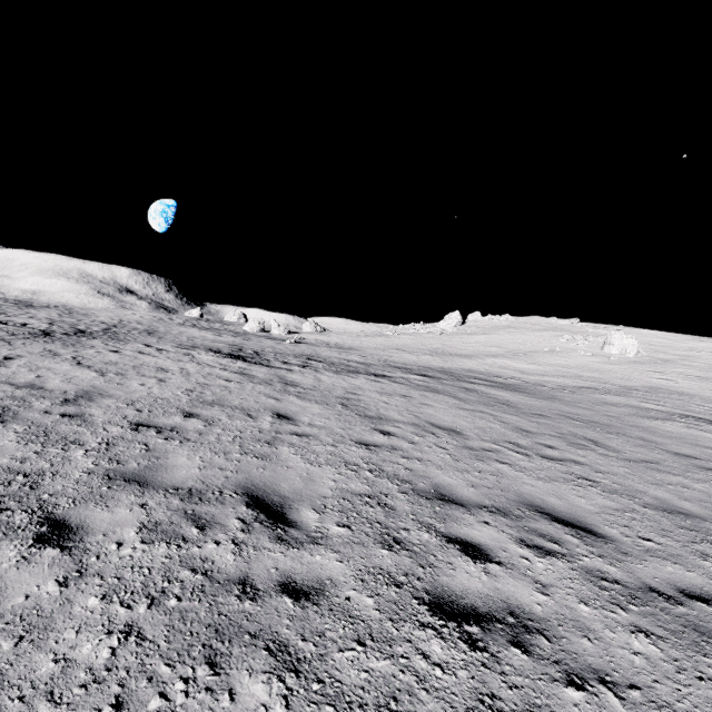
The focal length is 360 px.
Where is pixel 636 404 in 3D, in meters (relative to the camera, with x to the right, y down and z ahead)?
(13.59, 2.34, 17.22)

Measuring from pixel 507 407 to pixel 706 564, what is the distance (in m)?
8.86

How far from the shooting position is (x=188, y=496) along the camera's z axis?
166 inches

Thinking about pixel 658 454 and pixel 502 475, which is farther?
pixel 658 454

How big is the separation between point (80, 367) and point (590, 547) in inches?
497

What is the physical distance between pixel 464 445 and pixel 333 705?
20.5 ft

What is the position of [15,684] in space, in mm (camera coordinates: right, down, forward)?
(-1906, 1838, 1990)

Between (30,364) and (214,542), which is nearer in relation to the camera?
(214,542)

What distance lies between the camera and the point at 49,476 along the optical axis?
421cm

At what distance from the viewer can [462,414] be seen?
432 inches

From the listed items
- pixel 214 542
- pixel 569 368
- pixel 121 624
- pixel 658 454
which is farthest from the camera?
pixel 569 368

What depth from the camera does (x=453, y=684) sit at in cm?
238

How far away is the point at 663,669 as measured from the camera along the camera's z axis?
2.74 metres

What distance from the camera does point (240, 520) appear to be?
3.90 meters

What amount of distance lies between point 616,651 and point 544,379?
23514 mm

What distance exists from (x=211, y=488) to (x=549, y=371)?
96.3 feet

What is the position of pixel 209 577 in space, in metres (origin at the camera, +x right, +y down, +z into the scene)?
(-1.23, 1.87, 3.00)

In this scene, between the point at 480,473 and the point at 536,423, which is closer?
the point at 480,473

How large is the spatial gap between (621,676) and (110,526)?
176 inches

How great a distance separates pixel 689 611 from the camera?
345 centimetres

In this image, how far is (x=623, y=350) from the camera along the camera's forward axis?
115ft

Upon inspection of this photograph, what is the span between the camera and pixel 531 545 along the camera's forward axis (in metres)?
4.21

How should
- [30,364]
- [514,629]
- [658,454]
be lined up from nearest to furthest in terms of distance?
[514,629] → [658,454] → [30,364]
